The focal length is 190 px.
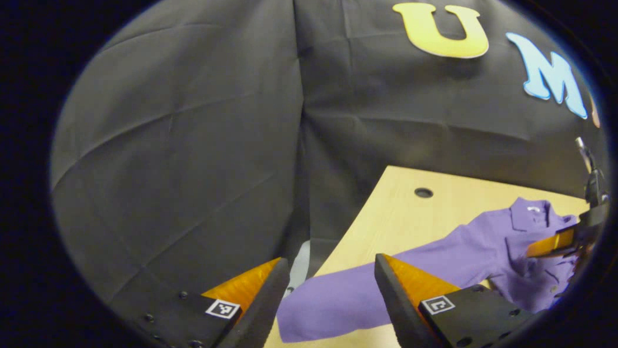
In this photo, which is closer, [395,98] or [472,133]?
[472,133]

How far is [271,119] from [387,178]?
1.582 ft

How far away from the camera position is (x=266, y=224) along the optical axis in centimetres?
71.8

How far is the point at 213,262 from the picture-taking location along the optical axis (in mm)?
507

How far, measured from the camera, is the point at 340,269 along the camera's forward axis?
278 millimetres

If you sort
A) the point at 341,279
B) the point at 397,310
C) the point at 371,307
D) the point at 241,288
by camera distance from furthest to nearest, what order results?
the point at 341,279 → the point at 371,307 → the point at 241,288 → the point at 397,310

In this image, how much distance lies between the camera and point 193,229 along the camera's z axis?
465mm

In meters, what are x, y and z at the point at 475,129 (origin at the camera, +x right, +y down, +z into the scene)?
(0.508, -0.164, 0.396)

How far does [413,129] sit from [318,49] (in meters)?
0.539

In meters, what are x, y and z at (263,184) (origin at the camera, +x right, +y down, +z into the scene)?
(-0.172, 0.044, 0.687)

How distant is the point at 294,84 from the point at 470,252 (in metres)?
0.894

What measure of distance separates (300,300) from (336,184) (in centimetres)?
65.6

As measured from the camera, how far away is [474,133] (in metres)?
0.401

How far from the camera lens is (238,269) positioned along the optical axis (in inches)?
23.26

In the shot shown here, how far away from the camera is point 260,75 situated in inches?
23.47

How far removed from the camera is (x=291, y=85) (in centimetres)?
73.8

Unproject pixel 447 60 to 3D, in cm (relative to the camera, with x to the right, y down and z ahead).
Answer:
(42.1, -42.0, 36.7)

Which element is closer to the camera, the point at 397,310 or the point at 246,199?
the point at 397,310

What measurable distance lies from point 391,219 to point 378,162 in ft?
1.140

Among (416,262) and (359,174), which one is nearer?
(416,262)

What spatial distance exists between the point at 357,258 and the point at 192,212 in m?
0.465

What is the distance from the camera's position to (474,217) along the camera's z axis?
31.2 cm

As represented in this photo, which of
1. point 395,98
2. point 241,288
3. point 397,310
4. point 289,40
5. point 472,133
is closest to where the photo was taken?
point 397,310
